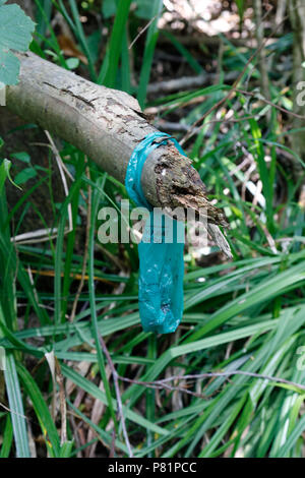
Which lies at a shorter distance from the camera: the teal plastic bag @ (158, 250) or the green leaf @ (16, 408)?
I'd say the teal plastic bag.
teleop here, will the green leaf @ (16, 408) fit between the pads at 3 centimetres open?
Yes.
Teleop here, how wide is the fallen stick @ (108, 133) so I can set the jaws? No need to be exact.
Probably around 8 centimetres.
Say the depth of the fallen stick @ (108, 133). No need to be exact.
91 centimetres, roughly.
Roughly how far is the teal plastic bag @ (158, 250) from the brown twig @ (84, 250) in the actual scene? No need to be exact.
Approximately 35 centimetres.
